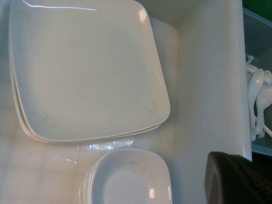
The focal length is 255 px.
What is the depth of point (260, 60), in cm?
65.7
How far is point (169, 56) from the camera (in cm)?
53.2
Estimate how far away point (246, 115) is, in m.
0.37
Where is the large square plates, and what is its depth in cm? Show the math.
Position in the image: (87, 71)
Edge pixels: (11, 73), (159, 63)
Apparent size = √((159 − 11)² + (73 − 63)²) = 148 px
Real size ≈ 24.3 cm
Distance from the camera = focal length × real size ÷ apparent size = 255 × 24.3 ÷ 148 = 41.9 cm
